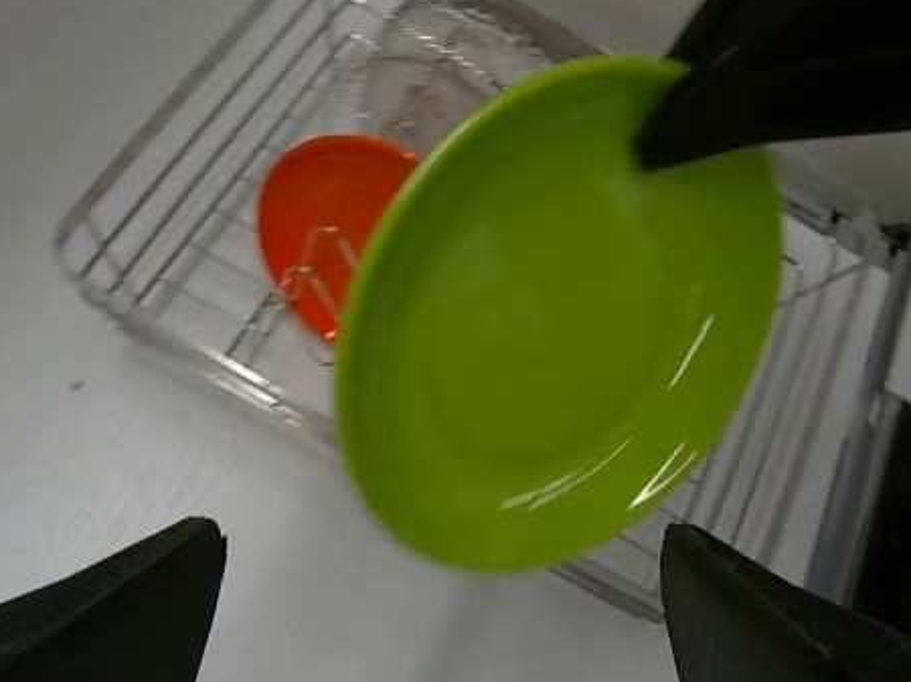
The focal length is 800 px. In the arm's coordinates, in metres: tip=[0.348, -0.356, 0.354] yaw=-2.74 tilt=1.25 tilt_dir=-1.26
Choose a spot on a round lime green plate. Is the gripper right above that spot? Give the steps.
Round lime green plate: at (557, 316)
Going straight down, the gripper lands at: (313, 674)
Offset right in the image ≈ 0.047 m
Offset up in the image ≈ 0.083 m
Image right, in the arm's axes = (cos(yaw), sin(yaw)) = (cos(-2.74), sin(-2.74)) = (-0.920, -0.391)
Image up, in the arm's axes = (-sin(yaw), cos(yaw)) = (0.391, -0.920)
Move = offset right * image right + offset up * image up = 0.047 * (-0.920, -0.391) + 0.083 * (0.391, -0.920) = (-0.011, -0.095) m
Target = tip + move = (0.348, -0.356) + (-0.011, -0.095) = (0.337, -0.451) m
Distance to move = sqrt((-0.011)^2 + (-0.095)^2) = 0.096 m
Lined up (within 0.02 m)? 0.096 >= 0.02, so no
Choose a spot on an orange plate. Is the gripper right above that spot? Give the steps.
Orange plate: at (328, 189)
Going straight down, the gripper lands at: (313, 674)
Offset right in the image ≈ -0.016 m
Offset up in the image ≈ 0.245 m
Image right, in the arm's axes = (cos(yaw), sin(yaw)) = (cos(-2.74), sin(-2.74)) = (-0.920, -0.391)
Image up, in the arm's axes = (-sin(yaw), cos(yaw)) = (0.391, -0.920)
Move = offset right * image right + offset up * image up = -0.016 * (-0.920, -0.391) + 0.245 * (0.391, -0.920) = (0.111, -0.219) m
Target = tip + move = (0.348, -0.356) + (0.111, -0.219) = (0.459, -0.575) m
Distance to move = sqrt(0.111^2 + (-0.219)^2) = 0.246 m
Lined up (within 0.02 m)? 0.246 >= 0.02, so no
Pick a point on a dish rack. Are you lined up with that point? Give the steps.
Dish rack: at (158, 245)
Going straight down, the gripper lands at: (313, 674)
Offset right in the image ≈ -0.116 m
Offset up in the image ≈ 0.261 m
Image right, in the arm's axes = (cos(yaw), sin(yaw)) = (cos(-2.74), sin(-2.74)) = (-0.920, -0.391)
Image up, in the arm's axes = (-sin(yaw), cos(yaw)) = (0.391, -0.920)
Move = offset right * image right + offset up * image up = -0.116 * (-0.920, -0.391) + 0.261 * (0.391, -0.920) = (0.209, -0.195) m
Target = tip + move = (0.348, -0.356) + (0.209, -0.195) = (0.557, -0.551) m
Distance to move = sqrt(0.209^2 + (-0.195)^2) = 0.286 m
Lined up (within 0.02 m)? 0.286 >= 0.02, so no
